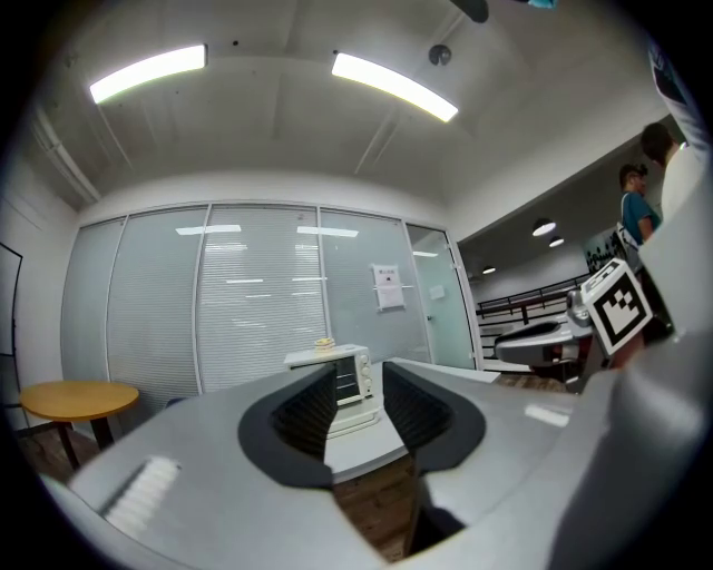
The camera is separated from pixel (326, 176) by 5.8 ft.
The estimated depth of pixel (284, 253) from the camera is 4.5 ft.
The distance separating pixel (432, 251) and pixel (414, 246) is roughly 1.1 ft.
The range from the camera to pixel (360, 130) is 6.1 ft.
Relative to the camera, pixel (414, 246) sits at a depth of 6.8 ft.
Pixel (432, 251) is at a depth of 7.2 ft.
